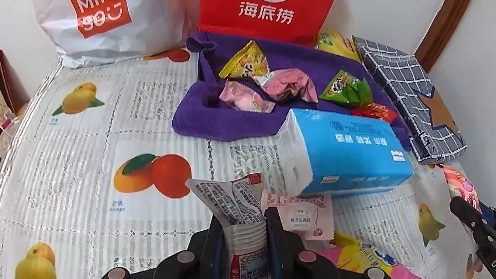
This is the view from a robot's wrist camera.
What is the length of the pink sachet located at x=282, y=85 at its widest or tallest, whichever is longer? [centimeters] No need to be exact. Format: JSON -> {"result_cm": 8}
